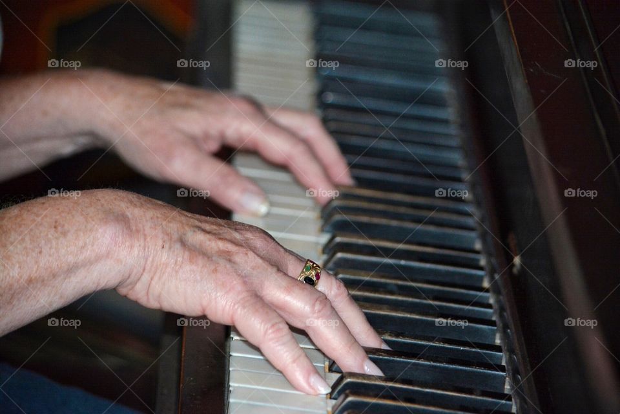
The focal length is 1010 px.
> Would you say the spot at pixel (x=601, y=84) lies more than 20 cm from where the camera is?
Yes.
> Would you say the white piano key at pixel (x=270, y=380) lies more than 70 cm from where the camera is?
No.
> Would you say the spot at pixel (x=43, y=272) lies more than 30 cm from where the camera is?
Yes.
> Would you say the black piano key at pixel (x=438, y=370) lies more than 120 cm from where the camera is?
No.
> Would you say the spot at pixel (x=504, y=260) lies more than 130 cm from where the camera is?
No.
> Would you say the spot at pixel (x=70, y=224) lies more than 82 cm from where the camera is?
No.
